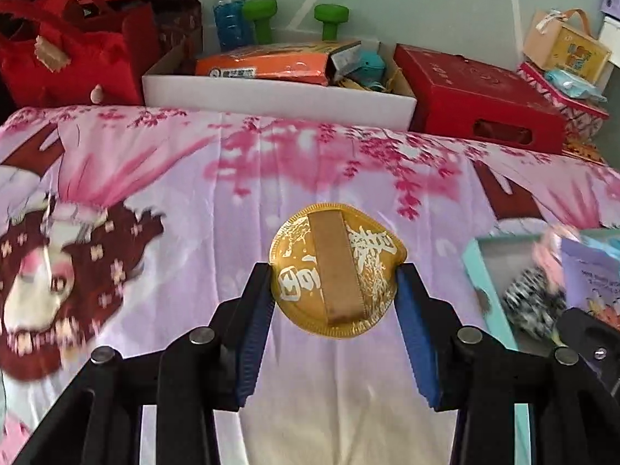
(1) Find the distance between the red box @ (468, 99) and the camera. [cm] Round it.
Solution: ~54 centimeters
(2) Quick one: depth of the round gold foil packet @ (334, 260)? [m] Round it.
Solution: ~0.11 meters
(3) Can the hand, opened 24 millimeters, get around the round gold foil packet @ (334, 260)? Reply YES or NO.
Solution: NO
